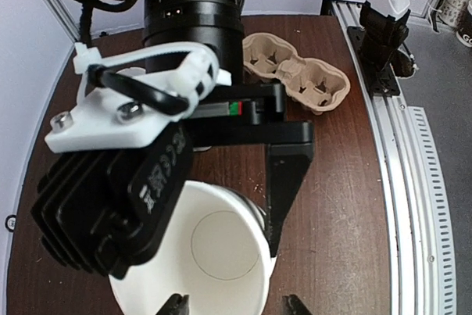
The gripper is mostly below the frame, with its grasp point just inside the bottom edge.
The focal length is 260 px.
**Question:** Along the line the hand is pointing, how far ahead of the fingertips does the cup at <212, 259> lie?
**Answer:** Around 92 millimeters.

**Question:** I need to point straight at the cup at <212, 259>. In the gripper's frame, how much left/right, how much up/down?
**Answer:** Left 17 millimeters, down 61 millimeters.

